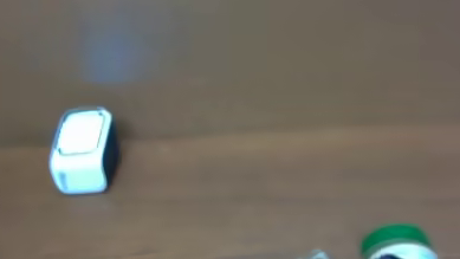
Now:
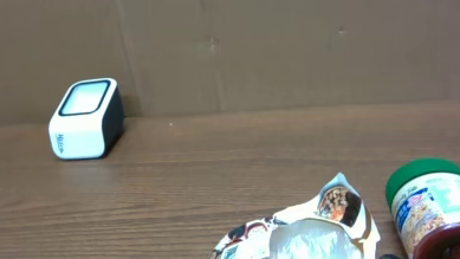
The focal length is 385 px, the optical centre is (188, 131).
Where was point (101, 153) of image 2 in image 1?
[103, 188]
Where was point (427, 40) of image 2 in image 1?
[400, 73]
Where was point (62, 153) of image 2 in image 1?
[65, 189]
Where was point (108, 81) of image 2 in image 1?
[102, 114]
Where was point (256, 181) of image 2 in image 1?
[249, 222]
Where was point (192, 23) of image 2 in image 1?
[180, 57]
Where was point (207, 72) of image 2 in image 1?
[196, 100]
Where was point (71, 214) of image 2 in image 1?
out of view
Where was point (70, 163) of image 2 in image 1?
[74, 199]
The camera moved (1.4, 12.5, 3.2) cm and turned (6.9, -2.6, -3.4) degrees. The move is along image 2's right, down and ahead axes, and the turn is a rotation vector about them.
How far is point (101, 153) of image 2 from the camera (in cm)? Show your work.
Same point in image 1: (103, 188)
Lens distortion: small
Without the rotation = (103, 188) rotated by (-6.9, 2.6, 3.4) degrees = (115, 231)
Shift in y = 231 - 153 = 78 px
Pixels from centre = 231 - 131 = 100 px
Depth = (focal length * move down - pixels from centre * move ahead) / shift = (385 * 12.5 - 100 * 3.2) / 78 = (4812.5 - 320) / 78 = 4492.5 / 78 = 57.6 cm
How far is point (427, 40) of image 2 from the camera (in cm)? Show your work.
Same point in image 1: (400, 73)
Lens distortion: small
Without the rotation = (400, 73) rotated by (-6.9, 2.6, 3.4) degrees = (423, 132)
Shift in y = 132 - 40 = 92 px
Pixels from centre = 132 - 131 = 1 px
Depth = (focal length * move down - pixels from centre * move ahead) / shift = (385 * 12.5 - 1 * 3.2) / 92 = (4812.5 - 3.2) / 92 = 4809.3 / 92 = 52.3 cm
